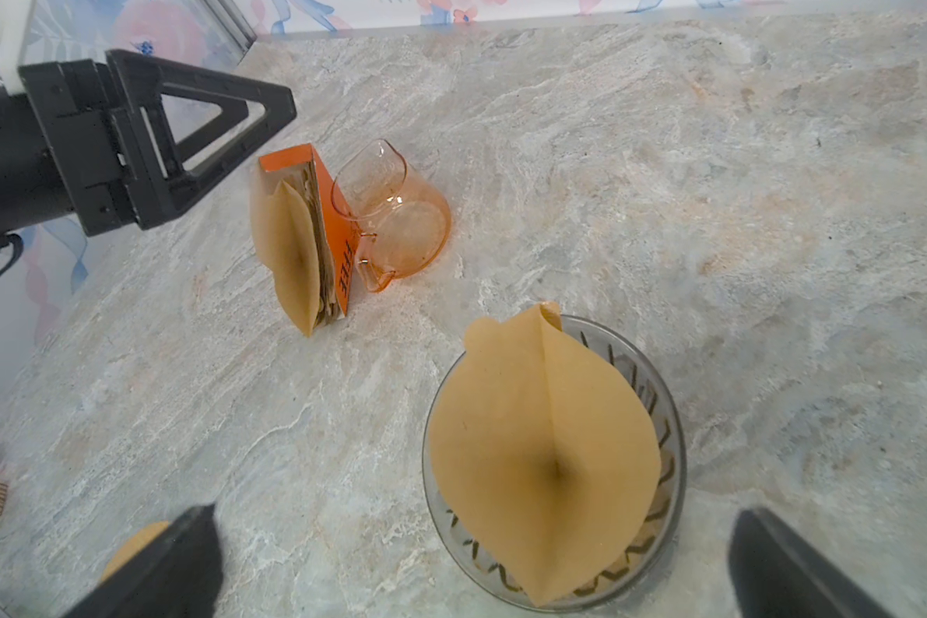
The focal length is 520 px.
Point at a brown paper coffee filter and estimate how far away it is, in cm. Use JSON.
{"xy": [545, 460], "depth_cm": 27.5}
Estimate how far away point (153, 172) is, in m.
0.218
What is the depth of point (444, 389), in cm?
23.8
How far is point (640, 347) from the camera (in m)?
0.403
